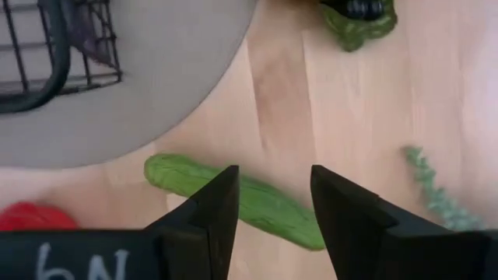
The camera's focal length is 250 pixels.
Using only one horizontal arrow key, which one, right or left, walks a crosshair from the leafy sprig at (x=432, y=190) onto the green cucumber at (x=249, y=200)?
left
In 'from the camera, the green cucumber at (x=249, y=200) is on the ___ of the leafy sprig at (x=432, y=190)', which option is correct, right or left?
left
